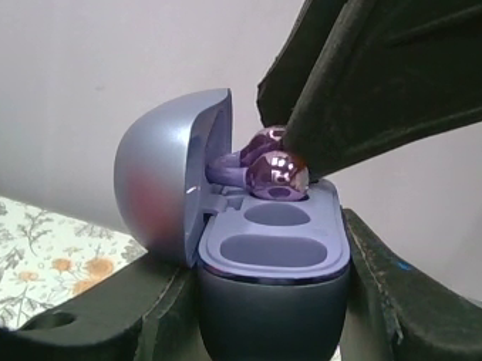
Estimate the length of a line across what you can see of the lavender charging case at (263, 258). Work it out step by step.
True size ~ 5.3 cm
Endpoints: (163, 104), (329, 359)
Size in the image = sqrt((329 - 163)**2 + (359 - 104)**2) = 304 px
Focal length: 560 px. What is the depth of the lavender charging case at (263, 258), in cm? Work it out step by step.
Distance = focal length * true size / size in the image = 560 * 5.3 / 304 = 9.8 cm
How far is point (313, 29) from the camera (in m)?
0.16
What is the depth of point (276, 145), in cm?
12.6
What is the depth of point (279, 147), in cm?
12.6
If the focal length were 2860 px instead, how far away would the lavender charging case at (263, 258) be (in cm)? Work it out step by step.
Distance = focal length * true size / size in the image = 2860 * 5.3 / 304 = 49.9 cm
